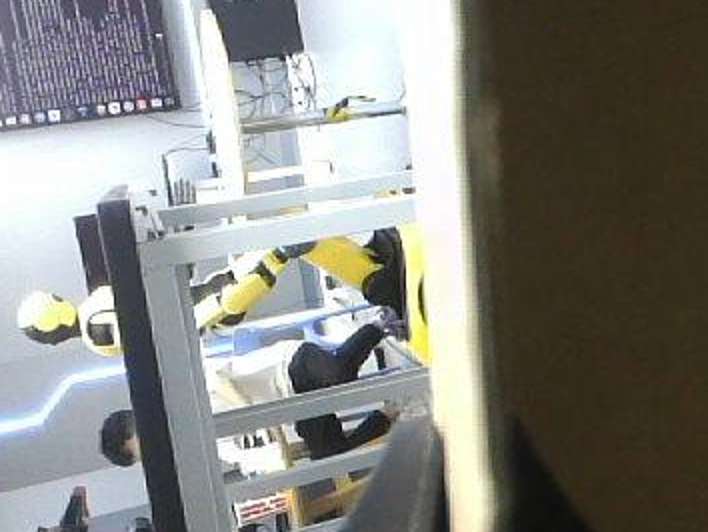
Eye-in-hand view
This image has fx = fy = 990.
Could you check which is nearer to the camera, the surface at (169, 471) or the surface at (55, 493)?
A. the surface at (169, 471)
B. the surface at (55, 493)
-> A
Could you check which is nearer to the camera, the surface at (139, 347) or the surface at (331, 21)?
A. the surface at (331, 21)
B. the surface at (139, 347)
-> B
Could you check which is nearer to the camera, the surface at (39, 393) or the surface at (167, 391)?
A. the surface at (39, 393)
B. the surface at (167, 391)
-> B
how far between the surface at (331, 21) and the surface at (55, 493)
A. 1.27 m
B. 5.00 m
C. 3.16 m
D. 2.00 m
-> C
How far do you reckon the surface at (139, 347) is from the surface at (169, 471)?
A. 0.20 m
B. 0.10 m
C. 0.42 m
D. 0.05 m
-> A
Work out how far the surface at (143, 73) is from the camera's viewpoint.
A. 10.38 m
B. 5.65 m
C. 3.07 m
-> B
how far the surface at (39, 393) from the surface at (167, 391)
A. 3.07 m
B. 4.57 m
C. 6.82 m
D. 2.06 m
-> B
